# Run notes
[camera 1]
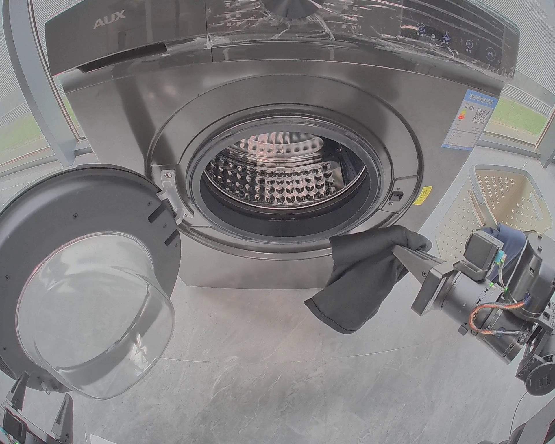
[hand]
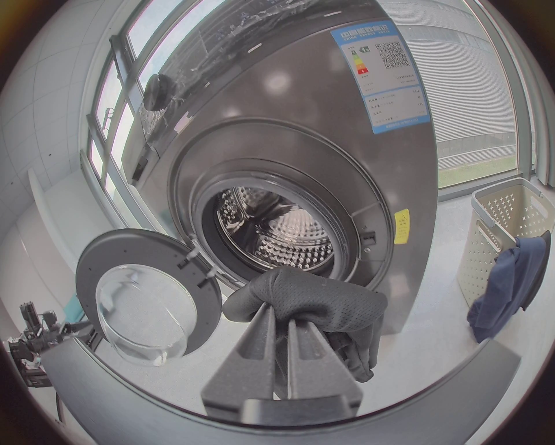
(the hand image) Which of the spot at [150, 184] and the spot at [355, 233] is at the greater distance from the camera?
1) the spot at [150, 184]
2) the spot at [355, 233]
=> 1)
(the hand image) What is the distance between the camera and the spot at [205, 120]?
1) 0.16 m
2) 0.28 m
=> 1)
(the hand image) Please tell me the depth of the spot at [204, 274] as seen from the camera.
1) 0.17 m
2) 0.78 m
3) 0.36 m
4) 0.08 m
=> 3)
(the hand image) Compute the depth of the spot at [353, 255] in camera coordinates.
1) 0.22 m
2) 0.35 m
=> 1)
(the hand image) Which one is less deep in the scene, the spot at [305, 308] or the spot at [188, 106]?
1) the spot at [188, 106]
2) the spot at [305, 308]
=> 2)
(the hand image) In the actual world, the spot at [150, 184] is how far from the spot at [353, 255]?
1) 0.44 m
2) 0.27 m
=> 1)
